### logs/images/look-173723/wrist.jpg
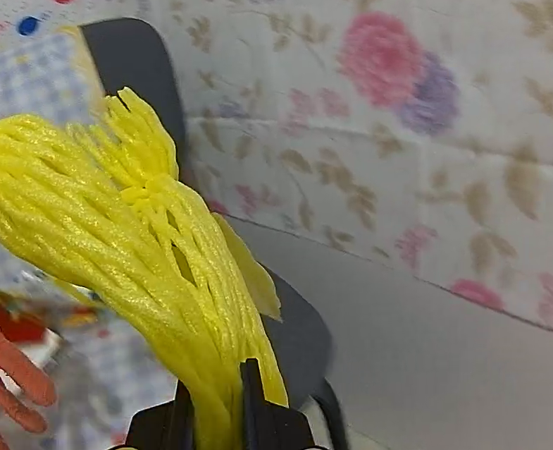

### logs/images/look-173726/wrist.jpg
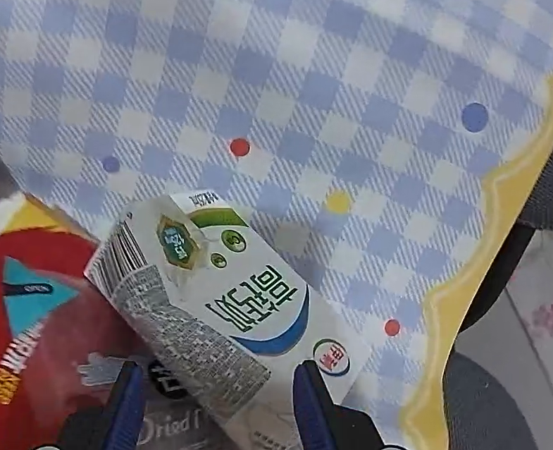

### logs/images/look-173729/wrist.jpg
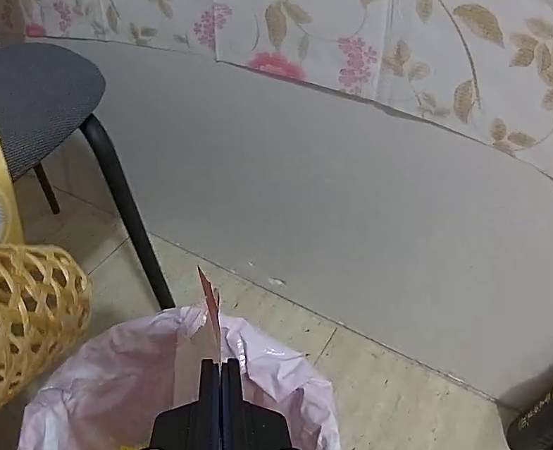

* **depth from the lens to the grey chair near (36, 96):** 34 cm.
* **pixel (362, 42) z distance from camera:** 44 cm.
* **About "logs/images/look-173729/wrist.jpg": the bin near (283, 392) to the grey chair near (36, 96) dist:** 35 cm.
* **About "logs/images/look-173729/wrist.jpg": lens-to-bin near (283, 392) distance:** 36 cm.
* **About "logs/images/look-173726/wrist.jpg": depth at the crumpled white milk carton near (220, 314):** 15 cm.
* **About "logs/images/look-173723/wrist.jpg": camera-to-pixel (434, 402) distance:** 62 cm.
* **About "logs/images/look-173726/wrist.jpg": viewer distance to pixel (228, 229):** 19 cm.
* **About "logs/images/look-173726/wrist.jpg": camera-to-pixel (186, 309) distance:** 15 cm.
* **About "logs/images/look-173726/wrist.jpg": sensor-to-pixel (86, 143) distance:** 20 cm.
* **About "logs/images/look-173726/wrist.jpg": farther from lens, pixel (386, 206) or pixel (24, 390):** Pixel (386, 206).
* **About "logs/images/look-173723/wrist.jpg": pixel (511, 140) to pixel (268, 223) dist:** 43 cm.
